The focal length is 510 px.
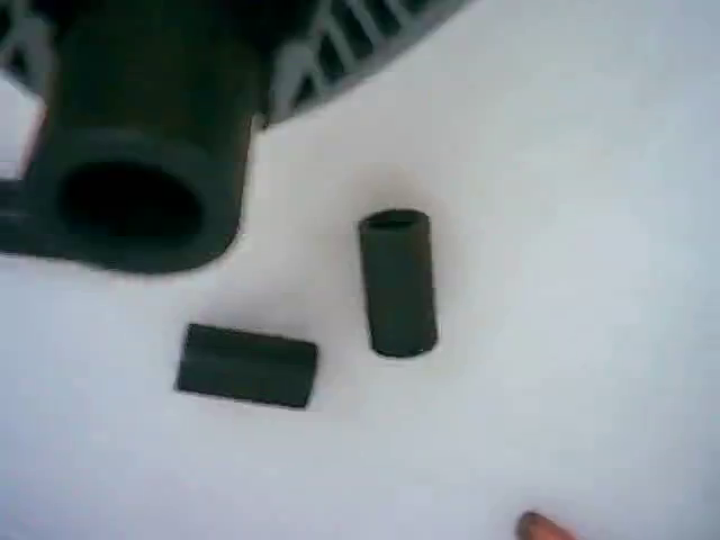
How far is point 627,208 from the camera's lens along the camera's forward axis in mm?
312

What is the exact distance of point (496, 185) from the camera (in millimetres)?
313

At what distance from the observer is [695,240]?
0.31 meters

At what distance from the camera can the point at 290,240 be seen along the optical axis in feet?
0.99

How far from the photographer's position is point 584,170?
1.032 feet

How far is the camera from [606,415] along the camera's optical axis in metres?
0.27

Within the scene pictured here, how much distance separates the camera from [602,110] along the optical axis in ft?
1.04

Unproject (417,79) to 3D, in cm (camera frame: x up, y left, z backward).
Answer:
(11.7, -2.8, -31.0)

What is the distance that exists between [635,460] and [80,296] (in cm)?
30.8

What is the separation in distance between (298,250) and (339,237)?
0.03 m

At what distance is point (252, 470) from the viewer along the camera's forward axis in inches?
9.80

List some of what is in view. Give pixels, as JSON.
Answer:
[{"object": "black sleeve", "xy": [141, 169]}]

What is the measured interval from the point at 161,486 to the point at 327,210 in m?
0.17

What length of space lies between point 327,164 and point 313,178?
0.01 metres

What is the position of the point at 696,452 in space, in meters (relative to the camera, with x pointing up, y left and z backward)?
(-0.093, -0.165, -0.258)
